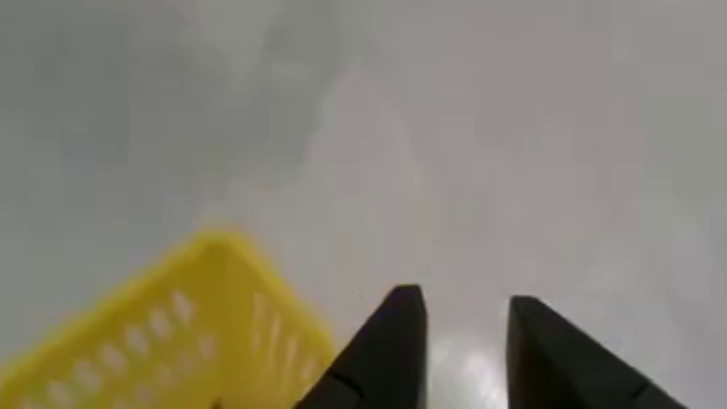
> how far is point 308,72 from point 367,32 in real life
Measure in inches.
1.5in
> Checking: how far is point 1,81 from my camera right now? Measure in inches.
11.0in
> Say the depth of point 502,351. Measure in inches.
9.1in
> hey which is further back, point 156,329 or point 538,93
point 538,93
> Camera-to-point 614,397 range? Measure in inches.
2.7in
